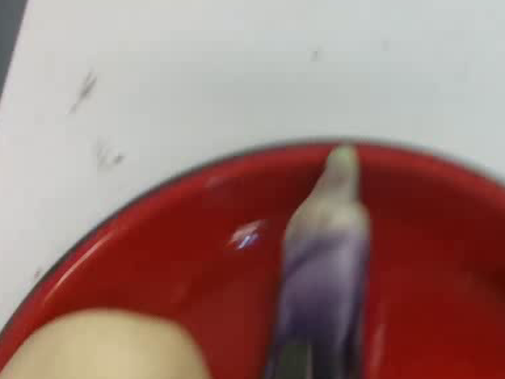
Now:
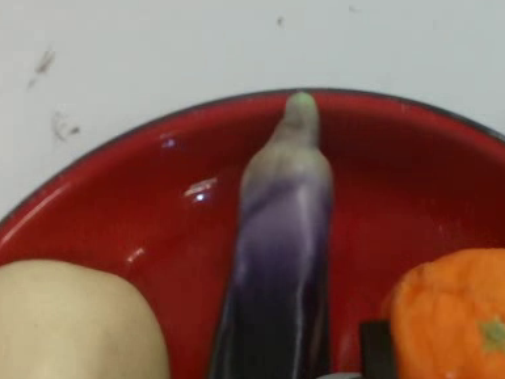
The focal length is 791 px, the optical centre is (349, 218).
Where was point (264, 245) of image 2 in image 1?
[307, 299]
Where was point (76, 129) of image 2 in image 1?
[121, 157]
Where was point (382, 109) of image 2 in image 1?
[418, 166]
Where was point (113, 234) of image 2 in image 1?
[160, 272]
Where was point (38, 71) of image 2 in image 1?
[81, 95]
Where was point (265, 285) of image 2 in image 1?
[308, 337]
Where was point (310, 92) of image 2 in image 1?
[351, 145]
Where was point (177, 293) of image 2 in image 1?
[220, 327]
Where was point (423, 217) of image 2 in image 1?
[453, 264]
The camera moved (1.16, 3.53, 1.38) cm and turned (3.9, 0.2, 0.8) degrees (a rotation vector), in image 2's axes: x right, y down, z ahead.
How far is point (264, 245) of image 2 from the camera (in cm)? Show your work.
In image 1: (307, 299)
Lens distortion: small
Without the rotation = (307, 299) rotated by (-3.9, -0.2, -0.8) degrees = (305, 354)
Shift in y = 354 - 245 = 109 px
Pixels from centre = 354 - 218 = 136 px
Depth = (focal length × move down - pixels from centre × move ahead) / shift = (791 × 3.53 - 136 × 1.38) / 109 = (2792.23 - 187.68) / 109 = 2604.55 / 109 = 23.9 cm
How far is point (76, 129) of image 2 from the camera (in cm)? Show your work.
In image 1: (121, 157)
Lens distortion: small
Without the rotation = (121, 157) rotated by (-3.9, -0.2, -0.8) degrees = (118, 214)
Shift in y = 214 - 129 = 85 px
Pixels from centre = 214 - 218 = -4 px
Depth = (focal length × move down - pixels from centre × move ahead) / shift = (791 × 3.53 - (-4) × 1.38) / 85 = (2792.23 - (-5.52)) / 85 = 2797.75 / 85 = 32.9 cm
